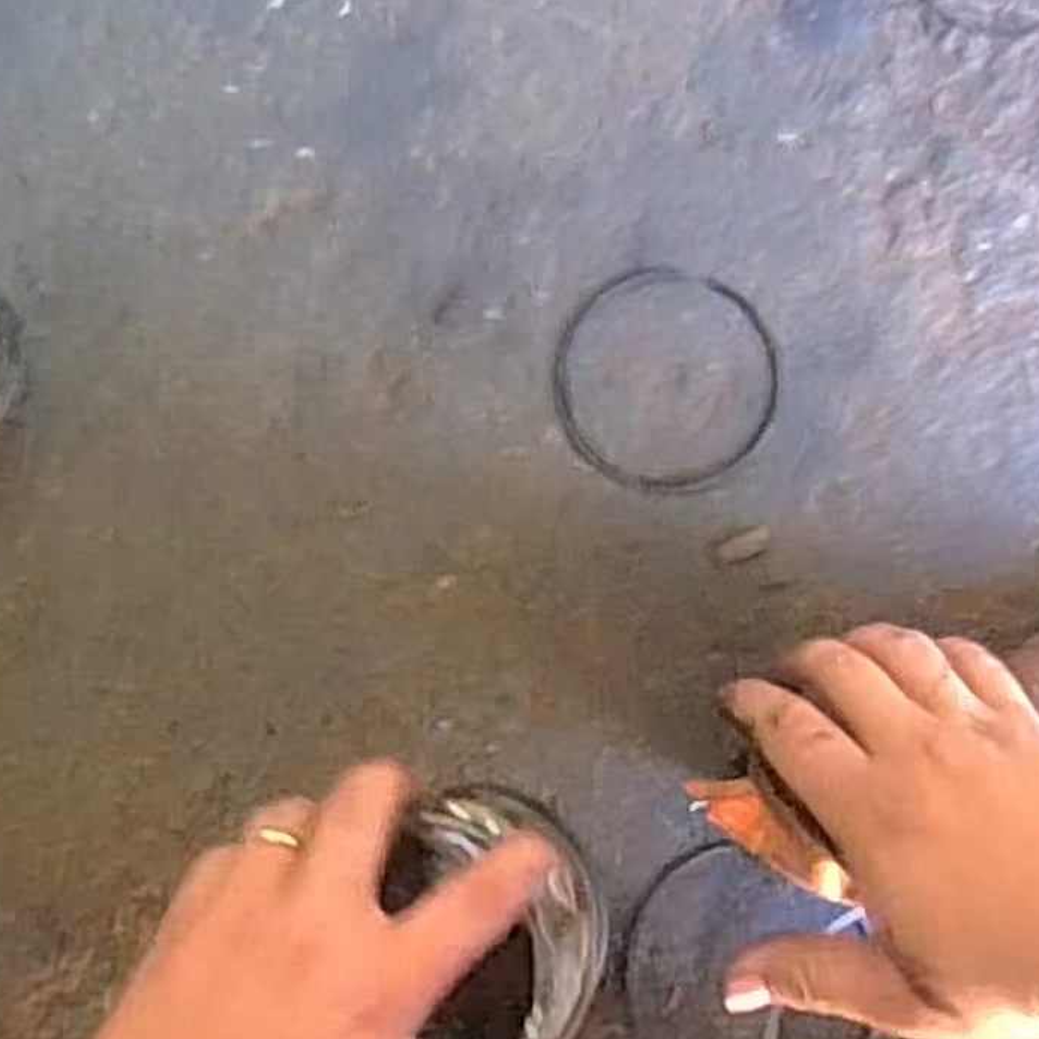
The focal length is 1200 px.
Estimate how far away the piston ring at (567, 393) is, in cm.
51.9
